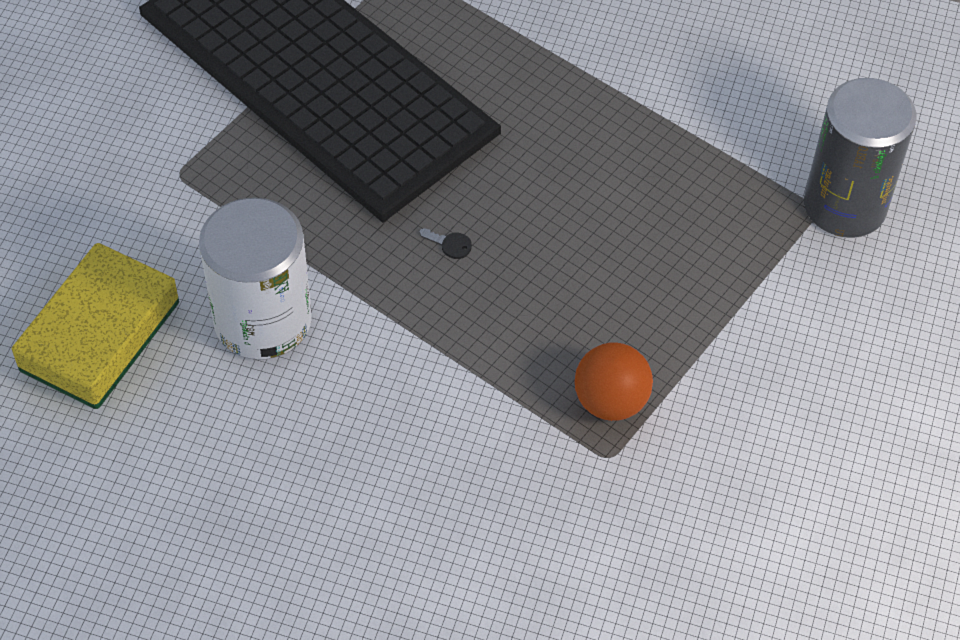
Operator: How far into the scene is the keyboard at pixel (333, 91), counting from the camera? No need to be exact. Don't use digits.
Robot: One hundred fifty-seven centimetres.
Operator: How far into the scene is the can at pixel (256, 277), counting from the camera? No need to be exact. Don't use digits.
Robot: One hundred thirty-six centimetres.
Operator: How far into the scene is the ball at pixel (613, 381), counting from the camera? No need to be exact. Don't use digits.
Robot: One hundred thirty-eight centimetres.
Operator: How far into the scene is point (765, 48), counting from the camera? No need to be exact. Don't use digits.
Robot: One hundred sixty-two centimetres.
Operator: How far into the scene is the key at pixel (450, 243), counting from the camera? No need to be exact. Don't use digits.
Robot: One hundred fifty centimetres.
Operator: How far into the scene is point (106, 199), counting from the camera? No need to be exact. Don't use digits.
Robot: One hundred fifty-three centimetres.
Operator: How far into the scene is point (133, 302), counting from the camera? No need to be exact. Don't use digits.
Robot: One hundred forty-four centimetres.
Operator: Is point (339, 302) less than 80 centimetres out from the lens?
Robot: No.
